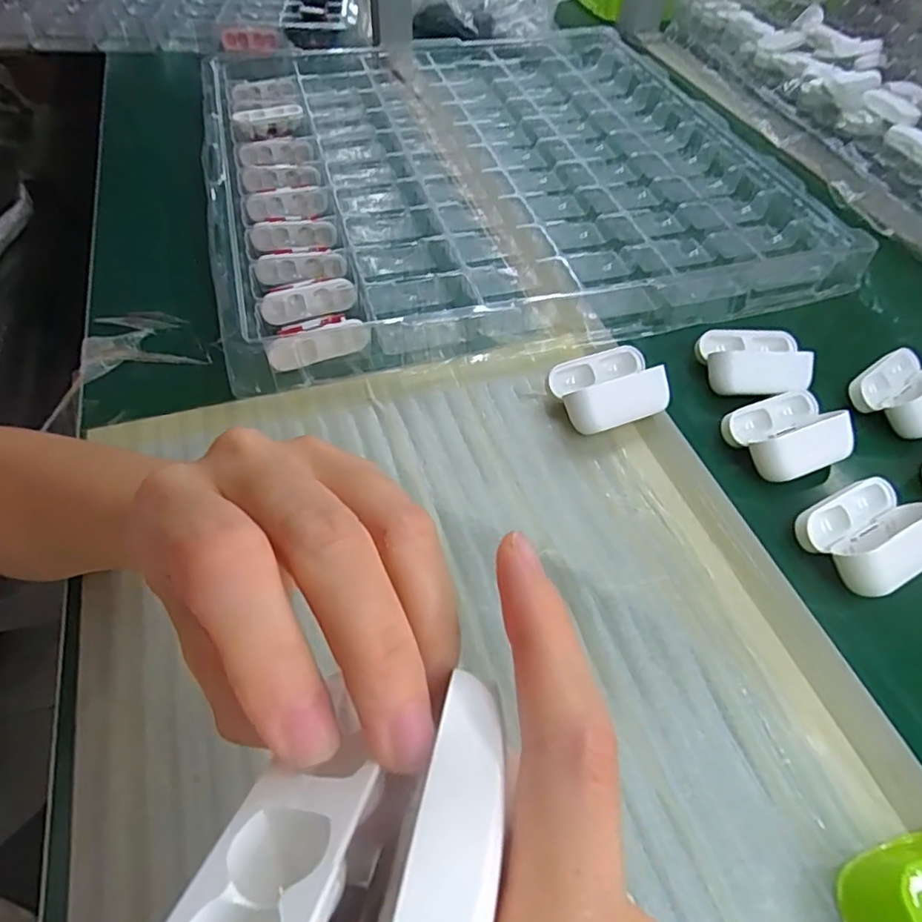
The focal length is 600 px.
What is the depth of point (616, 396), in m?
0.345
